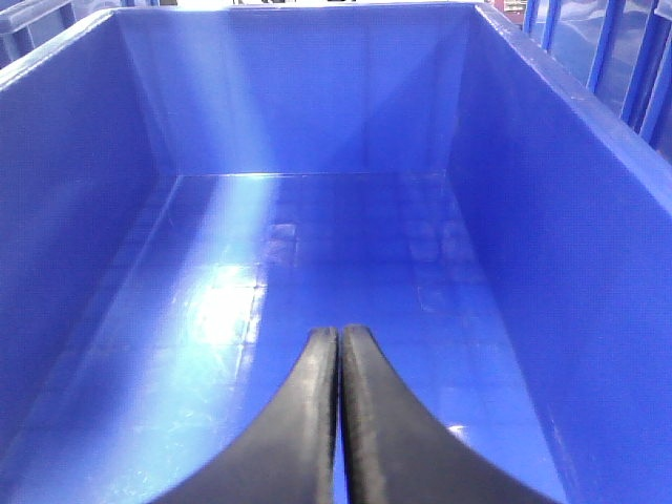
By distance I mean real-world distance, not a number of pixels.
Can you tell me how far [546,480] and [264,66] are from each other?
39.7 centimetres

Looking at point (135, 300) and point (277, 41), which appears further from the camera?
point (277, 41)

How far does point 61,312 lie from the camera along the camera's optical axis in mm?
358

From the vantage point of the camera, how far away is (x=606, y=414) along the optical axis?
0.234 m

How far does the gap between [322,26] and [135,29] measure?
6.59 inches

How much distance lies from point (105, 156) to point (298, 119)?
181 mm

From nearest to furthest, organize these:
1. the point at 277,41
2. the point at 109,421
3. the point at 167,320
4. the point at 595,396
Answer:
1. the point at 595,396
2. the point at 109,421
3. the point at 167,320
4. the point at 277,41

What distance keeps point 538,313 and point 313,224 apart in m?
0.224

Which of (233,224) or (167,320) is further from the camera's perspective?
(233,224)

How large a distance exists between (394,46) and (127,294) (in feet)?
1.024

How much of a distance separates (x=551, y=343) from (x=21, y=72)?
35.7 cm

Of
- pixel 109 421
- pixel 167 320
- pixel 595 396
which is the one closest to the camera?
pixel 595 396

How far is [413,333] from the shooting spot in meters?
0.360

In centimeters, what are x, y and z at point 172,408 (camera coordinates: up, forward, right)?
(-10.4, 31.3, -9.8)

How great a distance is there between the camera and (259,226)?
473 millimetres

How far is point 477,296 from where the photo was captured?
387mm

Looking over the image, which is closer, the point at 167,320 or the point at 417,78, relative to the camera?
the point at 167,320

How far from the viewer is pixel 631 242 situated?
0.215 metres

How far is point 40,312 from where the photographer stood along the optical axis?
33.6cm

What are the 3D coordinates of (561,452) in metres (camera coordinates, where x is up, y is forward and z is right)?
(-0.114, 0.274, 0.118)

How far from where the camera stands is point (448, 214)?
47.7 centimetres

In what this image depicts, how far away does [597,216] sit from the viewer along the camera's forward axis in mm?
241

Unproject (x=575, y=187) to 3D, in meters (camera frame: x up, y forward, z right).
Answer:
(0.024, 0.262, 0.120)
